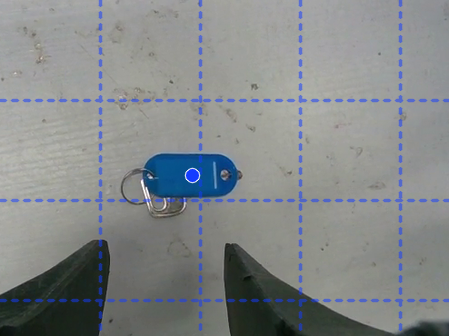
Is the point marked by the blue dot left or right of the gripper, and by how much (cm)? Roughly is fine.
right: 1 cm
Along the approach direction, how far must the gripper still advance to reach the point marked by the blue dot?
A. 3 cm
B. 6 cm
B. 6 cm
